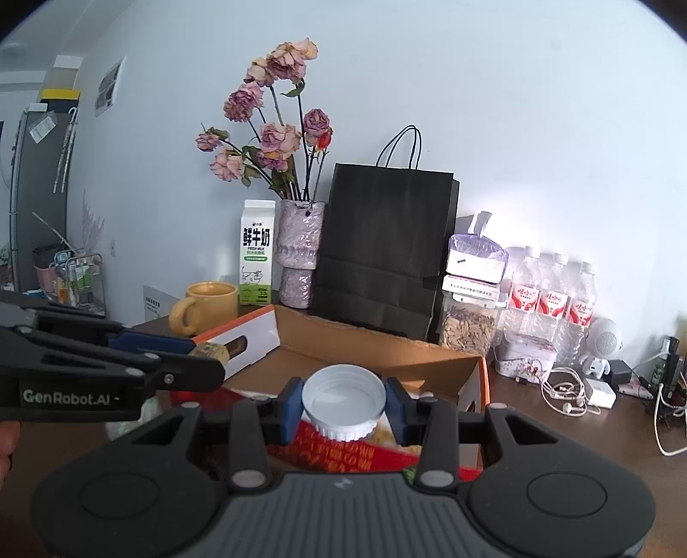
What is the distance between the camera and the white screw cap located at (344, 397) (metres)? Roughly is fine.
0.14 metres, roughly.

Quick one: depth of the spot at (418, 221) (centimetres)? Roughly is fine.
It's roughly 55 centimetres from the lens.

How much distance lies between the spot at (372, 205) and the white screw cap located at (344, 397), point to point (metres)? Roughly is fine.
I'd say 0.52 metres.

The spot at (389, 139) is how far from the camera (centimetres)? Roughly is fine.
I'd say 63 centimetres.

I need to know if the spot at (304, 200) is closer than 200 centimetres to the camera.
Yes.

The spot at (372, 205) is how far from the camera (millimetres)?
I'd estimate 597 millimetres.

